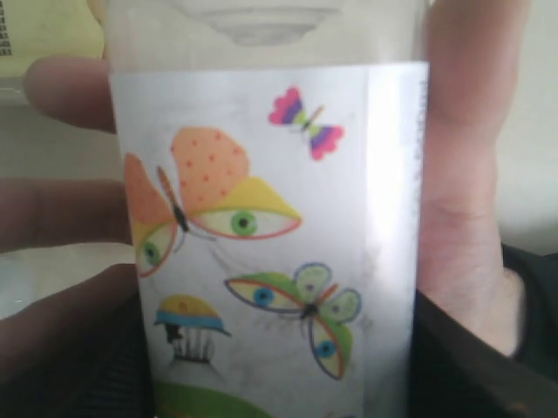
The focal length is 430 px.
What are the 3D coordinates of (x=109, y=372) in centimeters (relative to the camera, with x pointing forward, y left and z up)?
(7.9, 3.0, -3.3)

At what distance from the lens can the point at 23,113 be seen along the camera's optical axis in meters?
0.200

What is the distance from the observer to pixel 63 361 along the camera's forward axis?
7.6 cm

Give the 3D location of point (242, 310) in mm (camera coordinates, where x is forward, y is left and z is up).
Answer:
(76, 6, -21)

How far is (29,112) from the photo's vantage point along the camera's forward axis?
0.201 meters

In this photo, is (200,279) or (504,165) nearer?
(200,279)

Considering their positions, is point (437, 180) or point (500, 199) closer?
point (437, 180)

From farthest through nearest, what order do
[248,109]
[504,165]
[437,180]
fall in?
[504,165], [437,180], [248,109]

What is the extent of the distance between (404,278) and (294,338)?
2.6 cm

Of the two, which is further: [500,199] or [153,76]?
[500,199]

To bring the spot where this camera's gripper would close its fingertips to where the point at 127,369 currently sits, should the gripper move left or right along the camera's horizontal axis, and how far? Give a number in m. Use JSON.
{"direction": "left", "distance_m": 0.032}

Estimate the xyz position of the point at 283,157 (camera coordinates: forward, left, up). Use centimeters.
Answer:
(6.9, -0.1, 0.6)

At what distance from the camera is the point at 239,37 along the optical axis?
6.7cm

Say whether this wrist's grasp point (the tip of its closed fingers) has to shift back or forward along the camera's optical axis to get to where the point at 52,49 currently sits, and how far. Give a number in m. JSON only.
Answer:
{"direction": "forward", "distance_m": 0.030}

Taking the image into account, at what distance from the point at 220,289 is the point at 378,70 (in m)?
0.046

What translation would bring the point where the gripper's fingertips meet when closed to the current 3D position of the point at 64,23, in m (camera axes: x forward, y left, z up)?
(0.034, 0.077, 0.094)

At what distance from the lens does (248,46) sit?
67 mm

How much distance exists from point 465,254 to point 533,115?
163 mm

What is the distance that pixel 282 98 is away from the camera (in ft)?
0.219

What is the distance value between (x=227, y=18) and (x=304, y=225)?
0.035 meters

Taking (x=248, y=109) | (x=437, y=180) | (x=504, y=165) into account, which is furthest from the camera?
(x=504, y=165)

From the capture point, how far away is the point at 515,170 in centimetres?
24.7

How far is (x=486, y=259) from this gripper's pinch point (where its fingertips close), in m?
0.060

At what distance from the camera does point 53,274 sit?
0.712 feet

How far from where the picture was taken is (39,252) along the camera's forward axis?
0.214 metres
